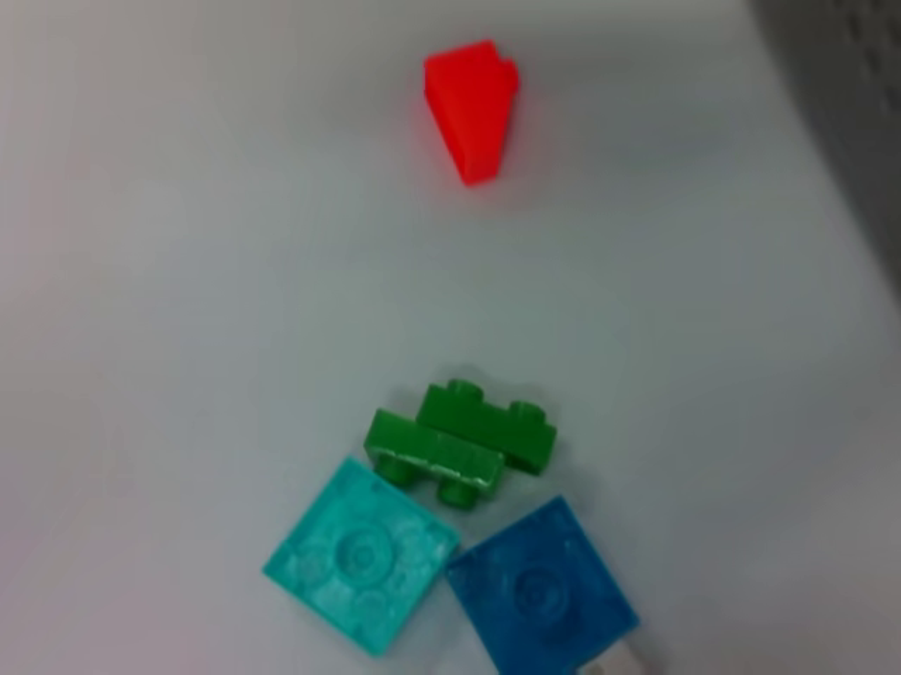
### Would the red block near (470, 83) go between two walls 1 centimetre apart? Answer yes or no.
No.

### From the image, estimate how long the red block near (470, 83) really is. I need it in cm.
3.2 centimetres.

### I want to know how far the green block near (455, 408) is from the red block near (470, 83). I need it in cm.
8.4 centimetres.

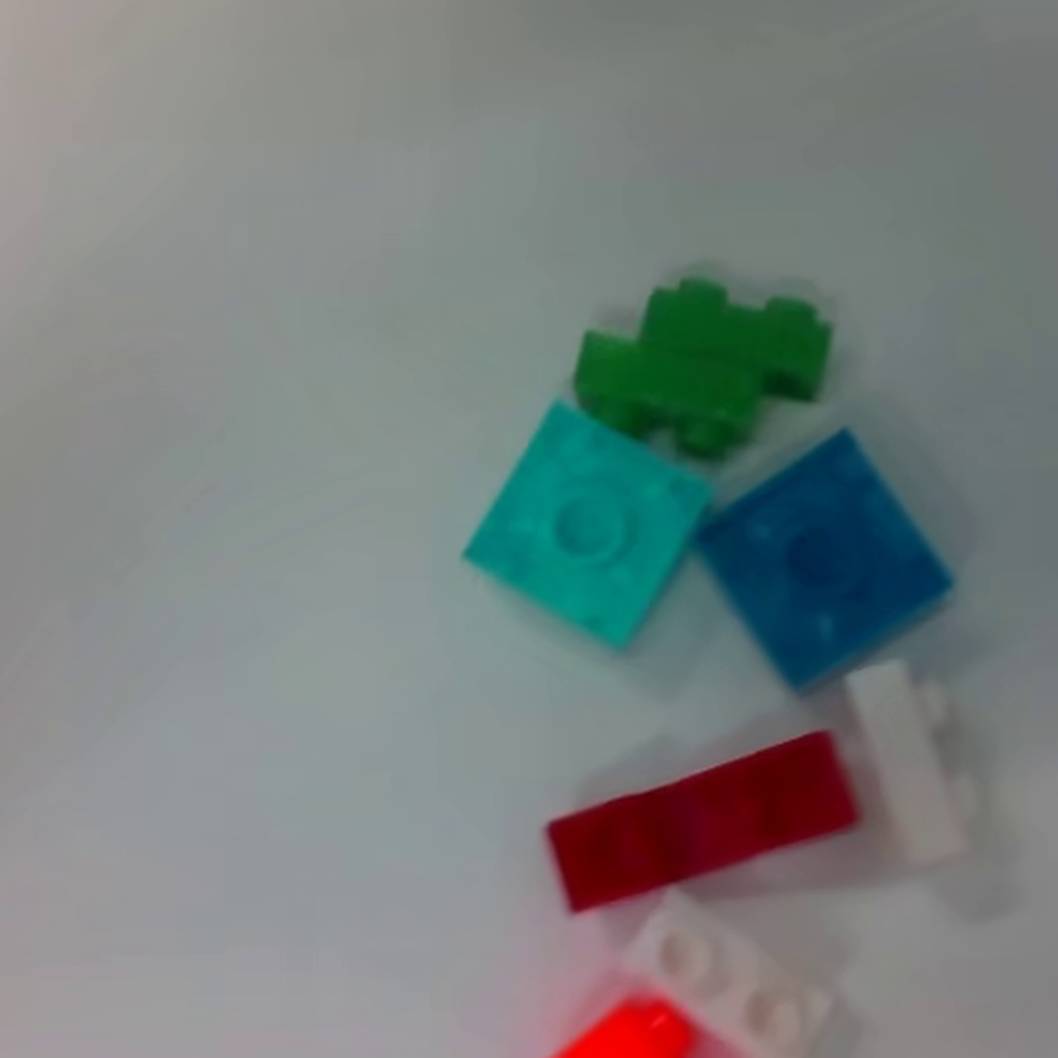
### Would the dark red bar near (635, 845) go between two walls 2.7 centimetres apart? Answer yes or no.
Yes.

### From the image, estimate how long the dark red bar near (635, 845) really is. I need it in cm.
4.8 centimetres.

